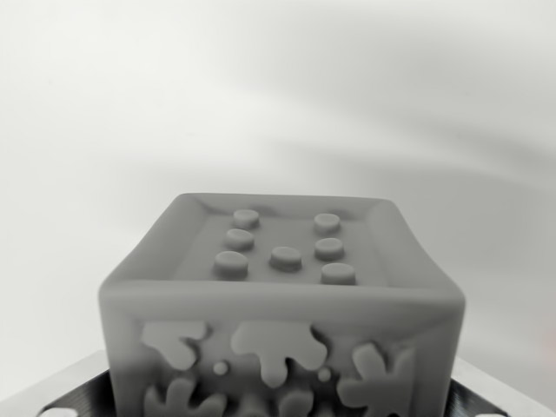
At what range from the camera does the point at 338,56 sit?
0.690 ft

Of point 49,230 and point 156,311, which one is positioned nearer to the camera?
point 156,311

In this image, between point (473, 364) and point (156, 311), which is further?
point (473, 364)

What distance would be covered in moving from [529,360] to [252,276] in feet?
0.797

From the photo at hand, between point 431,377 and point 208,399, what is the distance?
0.038m

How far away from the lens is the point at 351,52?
0.210m

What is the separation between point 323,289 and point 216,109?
0.165 meters

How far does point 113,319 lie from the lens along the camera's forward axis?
0.234 feet

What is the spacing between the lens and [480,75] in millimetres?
212

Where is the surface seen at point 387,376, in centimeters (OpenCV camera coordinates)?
(1.7, 2.8, 7.5)

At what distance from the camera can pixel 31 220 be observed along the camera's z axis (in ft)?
0.769

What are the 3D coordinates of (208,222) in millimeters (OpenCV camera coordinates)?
(-17, 3, 99)

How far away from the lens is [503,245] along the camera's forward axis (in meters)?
0.237

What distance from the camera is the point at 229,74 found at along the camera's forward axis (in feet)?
0.699

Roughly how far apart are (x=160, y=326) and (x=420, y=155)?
182 mm

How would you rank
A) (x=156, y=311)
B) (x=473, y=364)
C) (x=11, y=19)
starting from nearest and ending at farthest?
(x=156, y=311) < (x=11, y=19) < (x=473, y=364)

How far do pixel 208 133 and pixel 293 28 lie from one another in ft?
0.211

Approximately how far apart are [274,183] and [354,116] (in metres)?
0.053

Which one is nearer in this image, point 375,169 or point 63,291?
point 375,169

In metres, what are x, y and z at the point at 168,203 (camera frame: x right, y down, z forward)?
(-0.061, -0.003, 0.231)

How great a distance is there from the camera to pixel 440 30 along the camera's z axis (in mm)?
207

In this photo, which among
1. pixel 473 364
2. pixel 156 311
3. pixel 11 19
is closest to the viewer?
pixel 156 311

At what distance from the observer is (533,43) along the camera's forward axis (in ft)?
0.682
